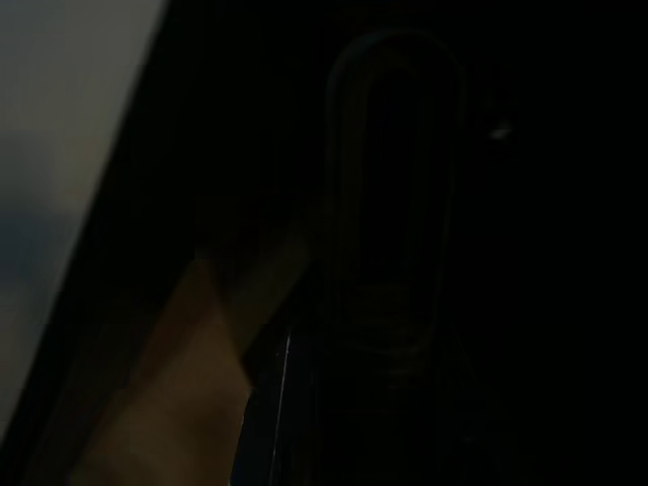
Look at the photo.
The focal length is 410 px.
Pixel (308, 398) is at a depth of 6.8 cm.
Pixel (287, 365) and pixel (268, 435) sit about 1.2 cm from each other.
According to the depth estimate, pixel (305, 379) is 7.0 cm from the camera.
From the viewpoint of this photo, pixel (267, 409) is 6.6 cm away.
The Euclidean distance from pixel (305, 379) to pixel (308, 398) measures 0.3 cm.
